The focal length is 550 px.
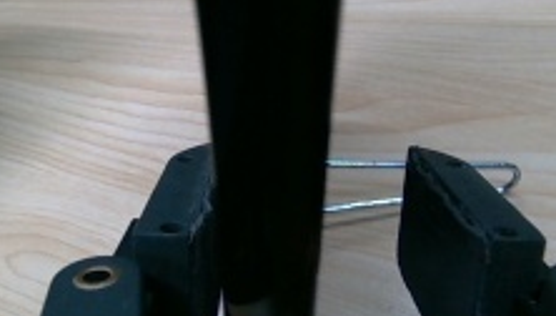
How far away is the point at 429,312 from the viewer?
0.09 metres

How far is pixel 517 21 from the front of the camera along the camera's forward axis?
268 mm

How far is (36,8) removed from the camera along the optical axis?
40.0cm

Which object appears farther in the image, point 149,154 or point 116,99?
point 116,99

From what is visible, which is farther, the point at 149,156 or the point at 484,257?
the point at 149,156

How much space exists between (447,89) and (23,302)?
0.618 feet

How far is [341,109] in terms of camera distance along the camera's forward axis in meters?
0.24

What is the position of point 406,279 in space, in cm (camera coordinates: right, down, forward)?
(2.4, 2.2, 10.0)

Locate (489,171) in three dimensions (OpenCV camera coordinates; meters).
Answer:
(0.076, 0.005, 0.197)

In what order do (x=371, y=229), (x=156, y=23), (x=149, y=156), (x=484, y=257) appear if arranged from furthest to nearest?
(x=156, y=23) > (x=149, y=156) > (x=371, y=229) > (x=484, y=257)

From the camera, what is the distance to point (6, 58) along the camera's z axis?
1.131 ft

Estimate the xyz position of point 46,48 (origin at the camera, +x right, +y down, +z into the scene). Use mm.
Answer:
(-148, -69, 346)

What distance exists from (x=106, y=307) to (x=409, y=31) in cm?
24.7

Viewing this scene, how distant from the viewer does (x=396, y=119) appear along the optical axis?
0.23 metres

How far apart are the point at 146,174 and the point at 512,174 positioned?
145 mm

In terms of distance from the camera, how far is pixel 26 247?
0.21 meters

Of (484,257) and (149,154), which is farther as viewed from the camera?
(149,154)

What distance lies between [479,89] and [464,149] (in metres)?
0.04

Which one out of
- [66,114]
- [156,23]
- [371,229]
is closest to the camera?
[371,229]

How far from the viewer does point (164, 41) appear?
32.1 cm

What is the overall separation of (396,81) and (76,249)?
0.506ft

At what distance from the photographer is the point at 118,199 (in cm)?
22.3

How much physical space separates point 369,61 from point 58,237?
16.1 centimetres
